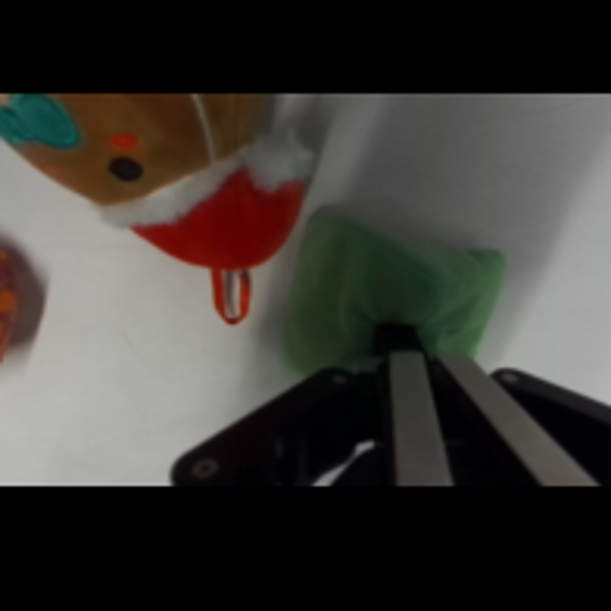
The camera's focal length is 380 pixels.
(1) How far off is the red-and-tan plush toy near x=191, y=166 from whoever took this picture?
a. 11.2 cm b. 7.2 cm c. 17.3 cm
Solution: a.
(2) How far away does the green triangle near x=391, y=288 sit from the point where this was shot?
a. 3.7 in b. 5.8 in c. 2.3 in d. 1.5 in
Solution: b.
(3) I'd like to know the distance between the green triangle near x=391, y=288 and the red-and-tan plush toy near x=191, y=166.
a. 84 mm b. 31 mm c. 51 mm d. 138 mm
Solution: a.
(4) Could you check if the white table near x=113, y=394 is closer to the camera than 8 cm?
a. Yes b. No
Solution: b.
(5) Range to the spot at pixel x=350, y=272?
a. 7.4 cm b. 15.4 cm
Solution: b.
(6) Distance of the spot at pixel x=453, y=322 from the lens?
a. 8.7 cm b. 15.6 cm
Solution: b.
